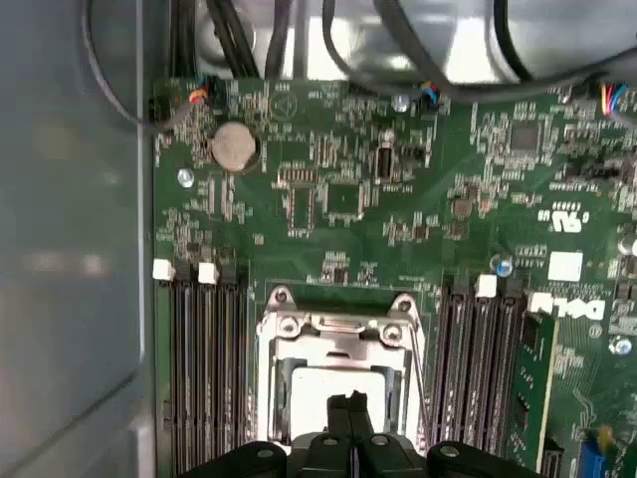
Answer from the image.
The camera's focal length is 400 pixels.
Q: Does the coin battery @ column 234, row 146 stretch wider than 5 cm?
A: No
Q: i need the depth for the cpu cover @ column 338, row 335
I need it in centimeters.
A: About 17.5 cm
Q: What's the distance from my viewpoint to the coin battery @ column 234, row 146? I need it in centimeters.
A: About 17.0 cm
